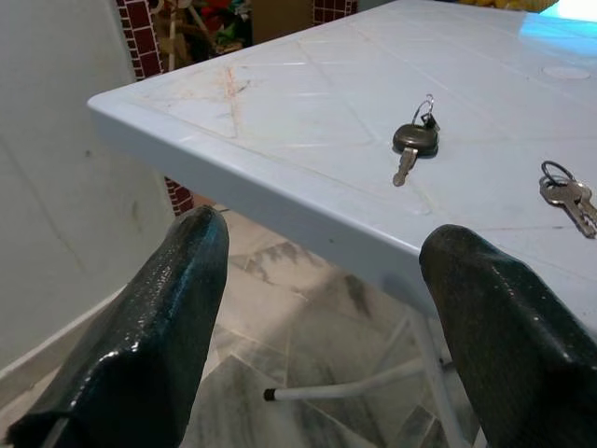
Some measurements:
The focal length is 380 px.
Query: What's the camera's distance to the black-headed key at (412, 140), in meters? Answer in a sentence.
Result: The z-distance from the camera to the black-headed key at (412, 140) is 0.27 m.
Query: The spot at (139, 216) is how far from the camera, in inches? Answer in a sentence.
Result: The camera is separated from the spot at (139, 216) by 38 in.
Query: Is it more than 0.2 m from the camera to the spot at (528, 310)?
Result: no
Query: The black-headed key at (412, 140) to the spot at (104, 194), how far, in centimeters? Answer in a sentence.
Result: Measured point to point, the black-headed key at (412, 140) and the spot at (104, 194) are 80 cm apart.
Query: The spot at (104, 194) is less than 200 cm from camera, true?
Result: yes
